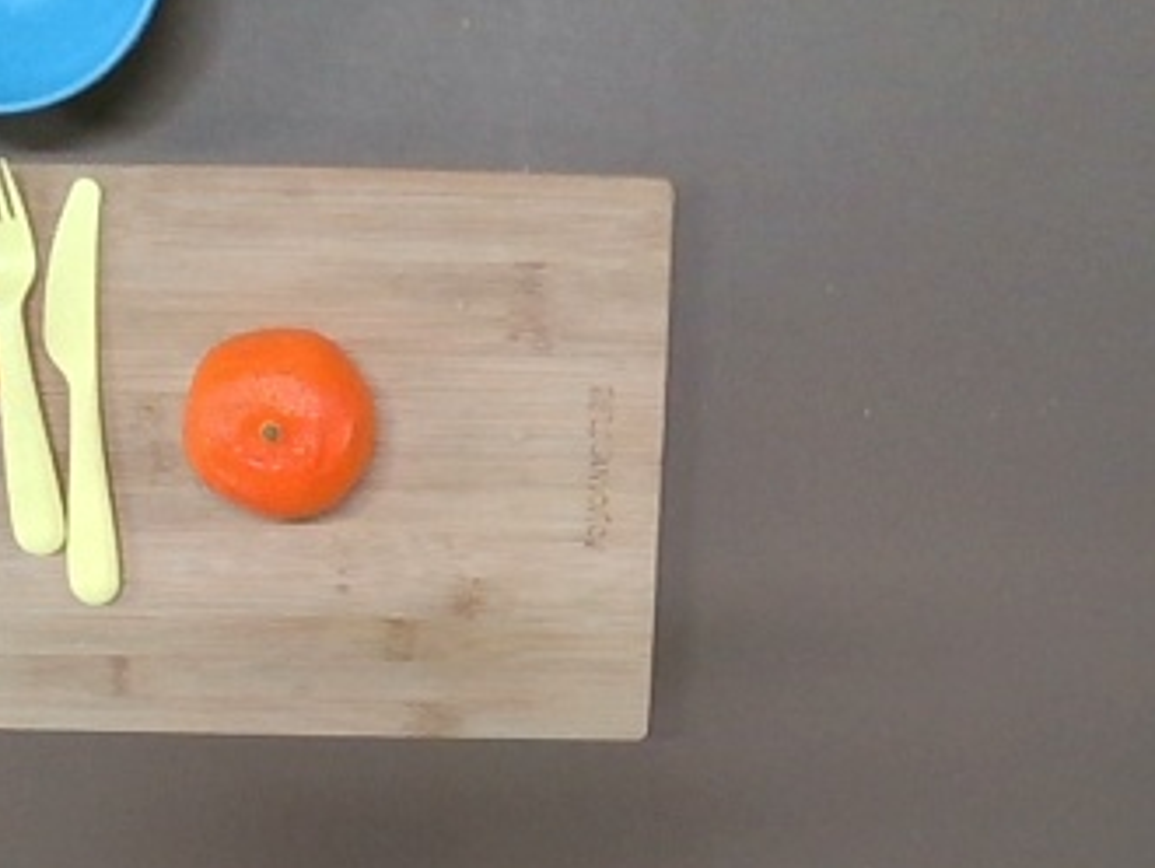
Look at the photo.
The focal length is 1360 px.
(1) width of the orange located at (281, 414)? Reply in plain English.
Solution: Best guess: 70 mm.
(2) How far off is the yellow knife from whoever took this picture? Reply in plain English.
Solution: Close to 549 mm.
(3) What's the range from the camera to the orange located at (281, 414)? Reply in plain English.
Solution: 508 mm from the camera.
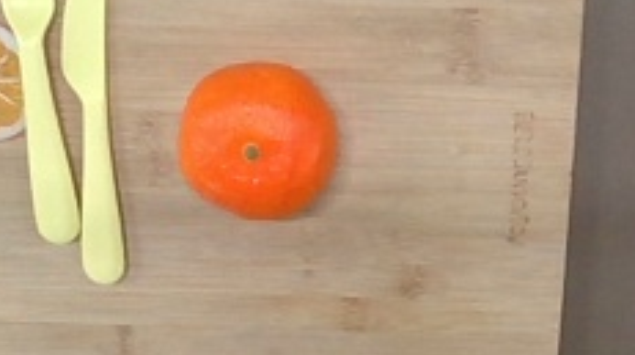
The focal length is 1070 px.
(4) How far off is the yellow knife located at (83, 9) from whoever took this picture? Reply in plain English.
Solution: Close to 515 mm.
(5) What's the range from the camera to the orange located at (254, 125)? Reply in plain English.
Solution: 479 mm from the camera.
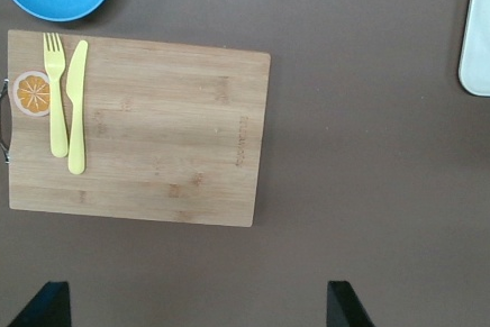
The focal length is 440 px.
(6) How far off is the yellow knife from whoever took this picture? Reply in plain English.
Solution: Close to 548 mm.
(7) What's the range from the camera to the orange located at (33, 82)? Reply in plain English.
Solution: 547 mm from the camera.
